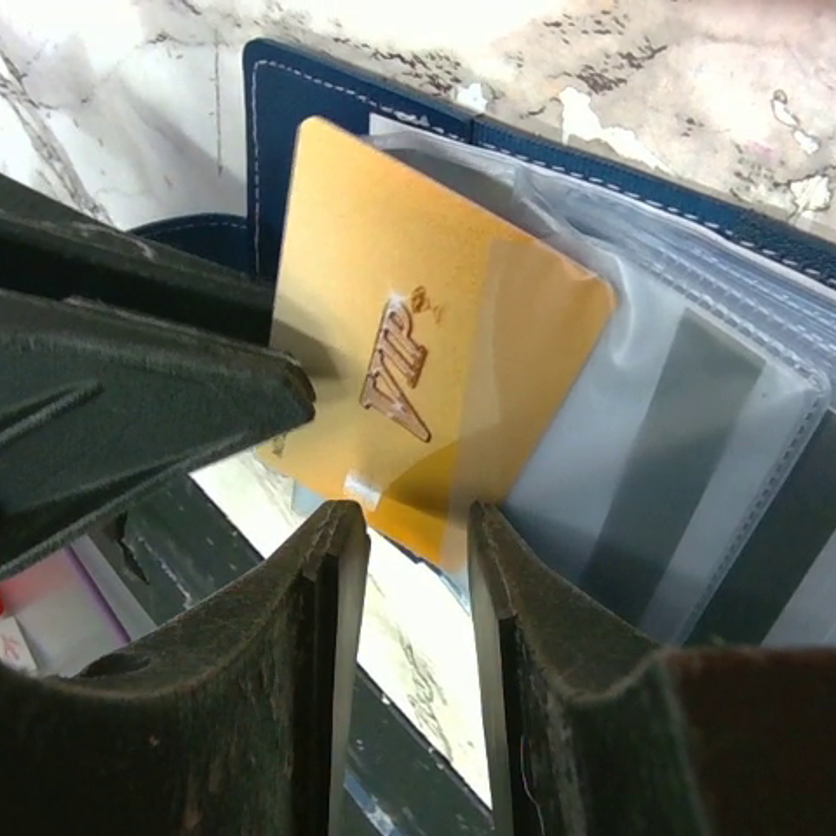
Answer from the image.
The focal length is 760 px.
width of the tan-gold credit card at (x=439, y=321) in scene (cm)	5.5
